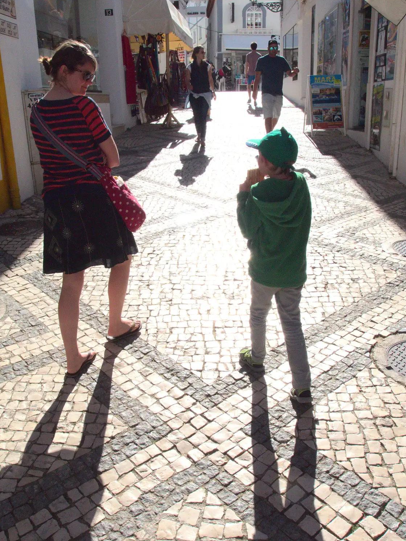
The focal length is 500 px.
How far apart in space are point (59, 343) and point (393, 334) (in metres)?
2.27

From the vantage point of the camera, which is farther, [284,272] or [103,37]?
[103,37]

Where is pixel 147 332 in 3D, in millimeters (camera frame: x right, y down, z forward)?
(-392, 432, 3464)

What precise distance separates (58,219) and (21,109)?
15.0 ft

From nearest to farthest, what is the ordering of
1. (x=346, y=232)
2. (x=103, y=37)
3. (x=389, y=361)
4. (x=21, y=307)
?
(x=389, y=361) → (x=21, y=307) → (x=346, y=232) → (x=103, y=37)

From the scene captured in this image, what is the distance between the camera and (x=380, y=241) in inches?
198

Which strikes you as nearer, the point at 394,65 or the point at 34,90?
the point at 34,90

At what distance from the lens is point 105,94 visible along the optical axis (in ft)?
35.3

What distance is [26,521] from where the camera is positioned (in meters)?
2.04

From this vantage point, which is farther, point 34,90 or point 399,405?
point 34,90

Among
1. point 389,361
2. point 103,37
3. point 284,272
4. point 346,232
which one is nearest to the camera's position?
point 284,272

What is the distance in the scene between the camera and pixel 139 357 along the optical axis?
318 centimetres

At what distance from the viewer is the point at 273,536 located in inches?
77.5

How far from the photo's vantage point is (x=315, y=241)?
507 cm

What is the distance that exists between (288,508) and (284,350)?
1255mm

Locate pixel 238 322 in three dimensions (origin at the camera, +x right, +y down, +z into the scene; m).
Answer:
(0.25, 0.38, 3.56)

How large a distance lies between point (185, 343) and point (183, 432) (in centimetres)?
86

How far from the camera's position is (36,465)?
7.63ft

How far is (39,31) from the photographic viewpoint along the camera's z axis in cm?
847

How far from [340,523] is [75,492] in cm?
113

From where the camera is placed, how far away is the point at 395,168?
7.62m

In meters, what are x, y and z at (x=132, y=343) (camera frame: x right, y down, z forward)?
(-0.48, 0.49, 3.32)

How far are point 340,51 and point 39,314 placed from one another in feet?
34.5
